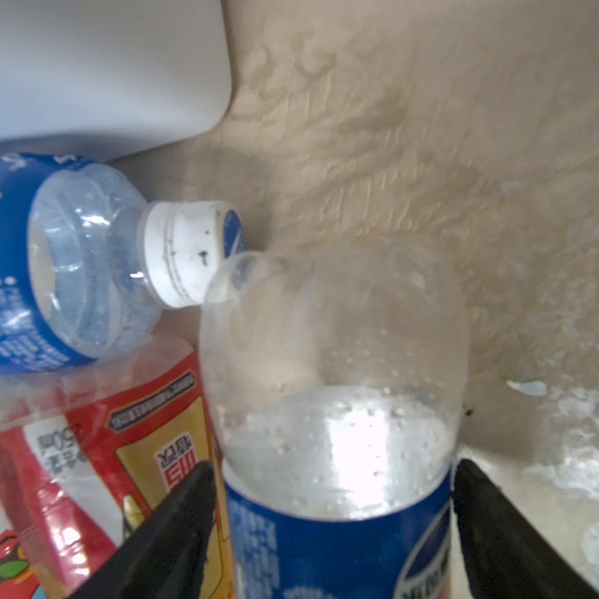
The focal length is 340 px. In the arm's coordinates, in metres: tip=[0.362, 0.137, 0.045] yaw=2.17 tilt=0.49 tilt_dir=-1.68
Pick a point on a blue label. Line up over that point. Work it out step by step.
Blue label: at (377, 558)
Where the gripper would land: (329, 489)
Offset right in the picture: about 0.019 m
Offset up in the picture: about 0.007 m (measured parallel to the ground, though from here the point appears below the landing spot)
Picture right, in the arm's axes = (cos(yaw), sin(yaw)) = (cos(2.17), sin(2.17)) = (-0.564, 0.826)
Picture up, in the arm's axes = (-sin(yaw), cos(yaw)) = (-0.826, -0.564)
Move = offset right * picture right + offset up * picture up = 0.019 * (-0.564, 0.826) + 0.007 * (-0.826, -0.564) = (-0.016, 0.012) m
Goal = tip + move = (0.362, 0.137) + (-0.016, 0.012) = (0.346, 0.149) m
Length of the move = sqrt((-0.016)^2 + 0.012^2) = 0.02000 m
Lined up before moving (within 0.02 m)? 0.02000 >= 0.02, so no
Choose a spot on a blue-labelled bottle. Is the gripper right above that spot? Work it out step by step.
Blue-labelled bottle: at (27, 267)
Where the gripper would land: (329, 489)
Offset right in the picture: about -0.067 m
Offset up in the picture: about 0.058 m
Picture right, in the arm's axes = (cos(yaw), sin(yaw)) = (cos(2.17), sin(2.17)) = (-0.564, 0.826)
Picture up, in the arm's axes = (-sin(yaw), cos(yaw)) = (-0.826, -0.564)
Move = offset right * picture right + offset up * picture up = -0.067 * (-0.564, 0.826) + 0.058 * (-0.826, -0.564) = (-0.010, -0.088) m
Goal = tip + move = (0.362, 0.137) + (-0.010, -0.088) = (0.352, 0.049) m
Length of the move = sqrt((-0.010)^2 + (-0.088)^2) = 0.089 m
Lined up (within 0.02 m)? 0.089 >= 0.02, so no
